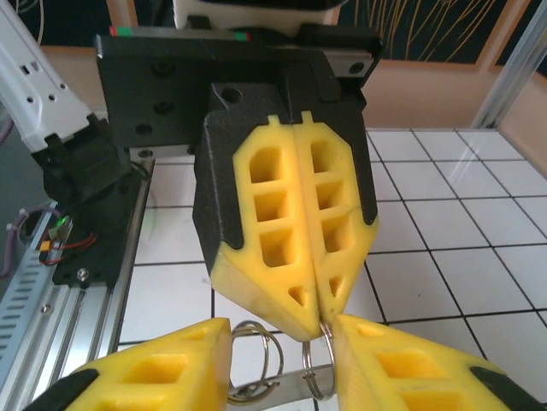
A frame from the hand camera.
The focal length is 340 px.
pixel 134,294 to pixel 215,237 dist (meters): 0.345
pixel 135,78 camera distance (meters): 0.096
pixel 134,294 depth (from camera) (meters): 0.394
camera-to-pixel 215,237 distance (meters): 0.095
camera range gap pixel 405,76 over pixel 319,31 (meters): 0.576
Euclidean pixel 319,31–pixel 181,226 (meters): 0.392
